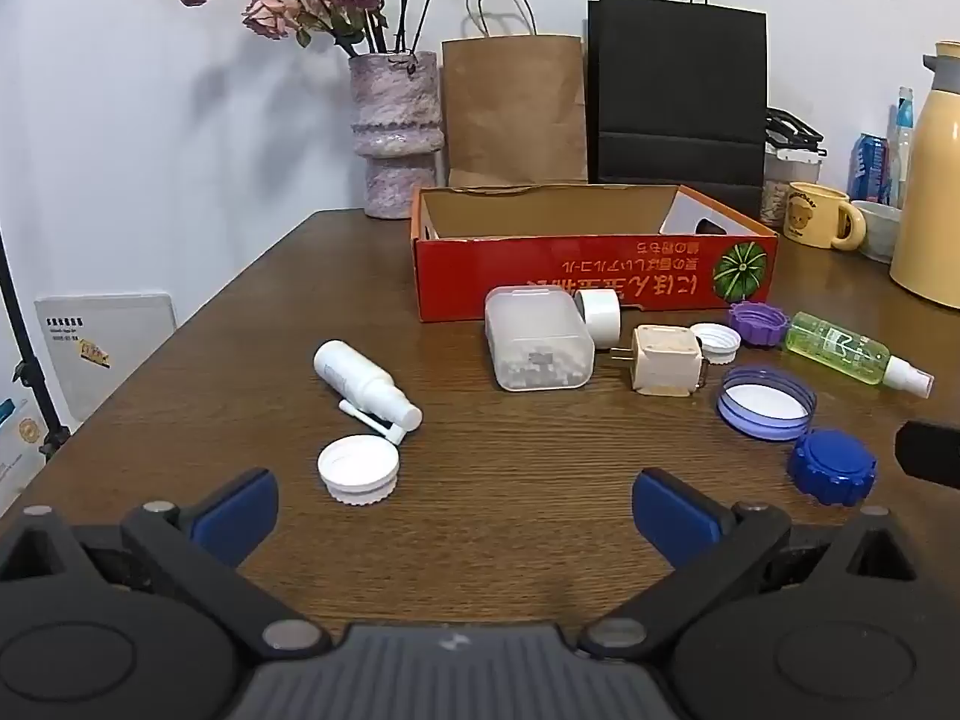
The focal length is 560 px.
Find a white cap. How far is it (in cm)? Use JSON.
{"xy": [358, 469], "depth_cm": 27.0}
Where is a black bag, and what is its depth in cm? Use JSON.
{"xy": [677, 92], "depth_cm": 68.1}
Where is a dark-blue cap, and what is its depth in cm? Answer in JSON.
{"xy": [831, 466], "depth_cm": 24.3}
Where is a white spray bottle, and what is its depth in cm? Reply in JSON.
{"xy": [365, 387], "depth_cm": 32.8}
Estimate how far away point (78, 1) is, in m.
0.748
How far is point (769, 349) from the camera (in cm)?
40.1
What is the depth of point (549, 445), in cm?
31.0
